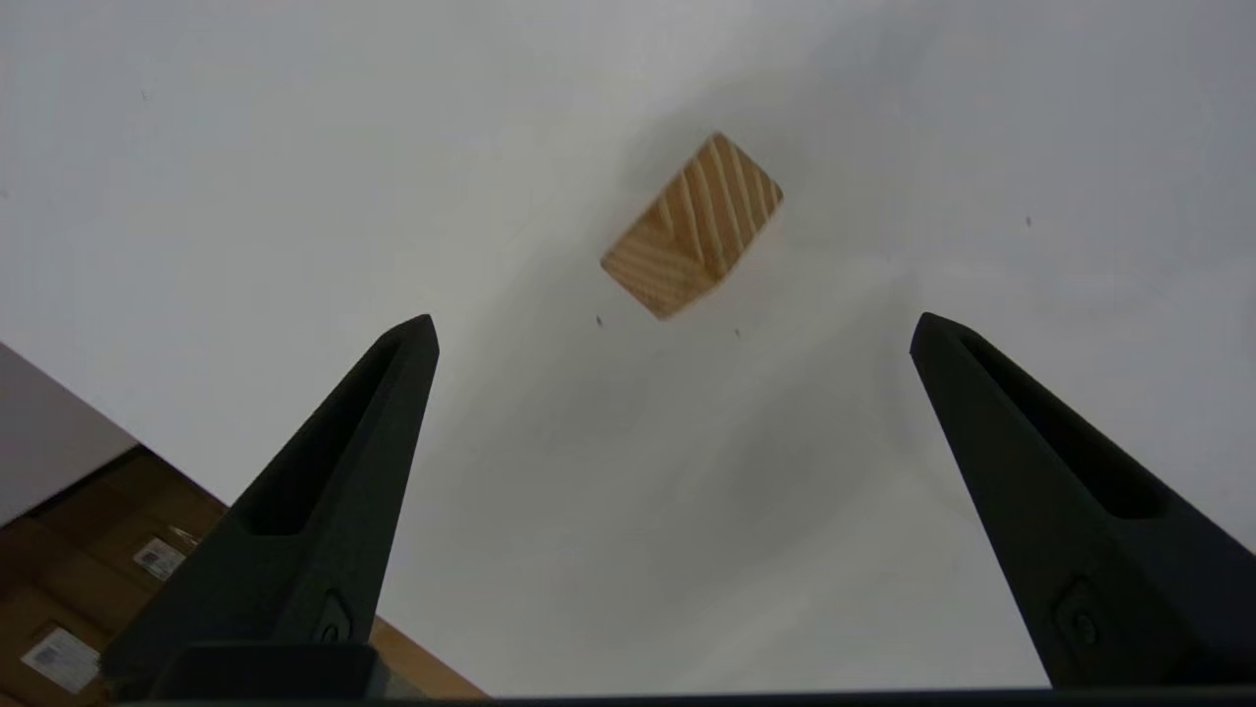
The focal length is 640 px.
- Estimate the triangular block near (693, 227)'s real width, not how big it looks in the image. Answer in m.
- I'd estimate 0.026 m.
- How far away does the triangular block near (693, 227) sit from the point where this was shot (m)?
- Looks like 0.154 m.
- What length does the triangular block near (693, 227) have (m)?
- About 0.048 m, I think.
